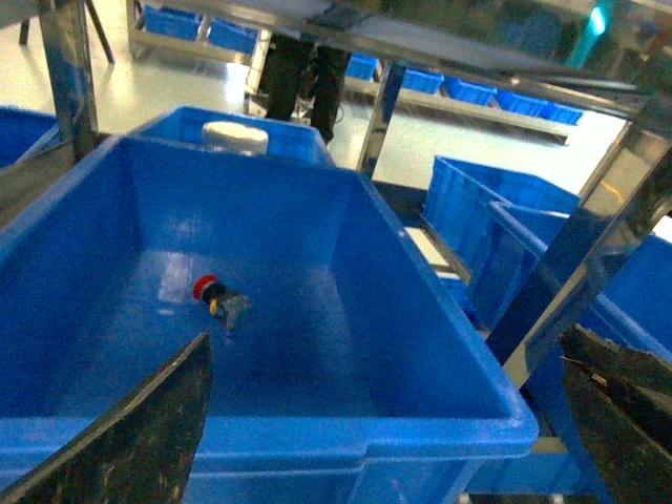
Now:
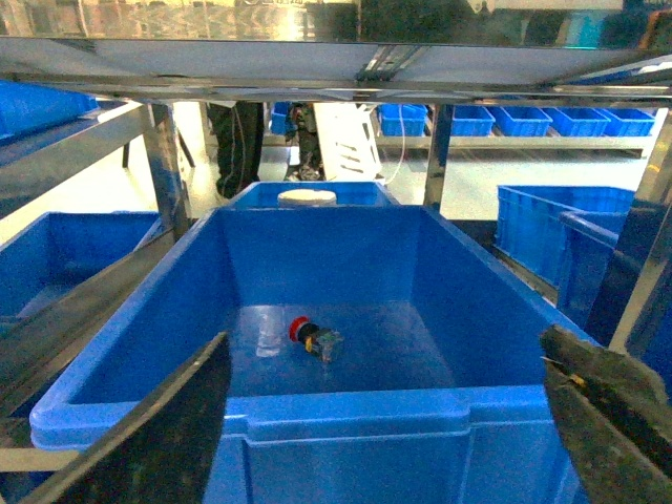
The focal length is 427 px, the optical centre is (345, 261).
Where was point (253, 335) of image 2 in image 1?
[152, 287]
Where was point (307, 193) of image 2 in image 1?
[236, 129]
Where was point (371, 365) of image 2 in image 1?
[277, 335]
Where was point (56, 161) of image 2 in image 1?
out of view
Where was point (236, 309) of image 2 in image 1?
[137, 253]
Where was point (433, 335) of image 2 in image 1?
[345, 309]
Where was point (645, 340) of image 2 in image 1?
[542, 355]
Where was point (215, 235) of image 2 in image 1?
[118, 168]
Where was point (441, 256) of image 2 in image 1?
[367, 232]
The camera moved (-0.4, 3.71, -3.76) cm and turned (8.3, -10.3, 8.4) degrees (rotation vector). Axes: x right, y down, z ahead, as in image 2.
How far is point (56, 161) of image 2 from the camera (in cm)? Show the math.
Match in image 1: out of view, so can't triangulate
Depth ≈ 62.7 cm
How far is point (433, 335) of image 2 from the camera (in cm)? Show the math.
Match in image 1: (345, 309)
Lens distortion: small
With the camera's turn undone = (345, 309) rotated by (-8.3, 10.3, -8.4) degrees = (436, 368)
Parallax in y = 368 - 335 = 33 px
Pixels from centre = 368 - 261 = 107 px
Depth = (focal length * move down - pixels from centre * move ahead) / parallax = (427 * 3.71 - 107 * (-3.76)) / 33 = (1584.17 - (-402.32)) / 33 = 1986.49 / 33 = 60.2 cm
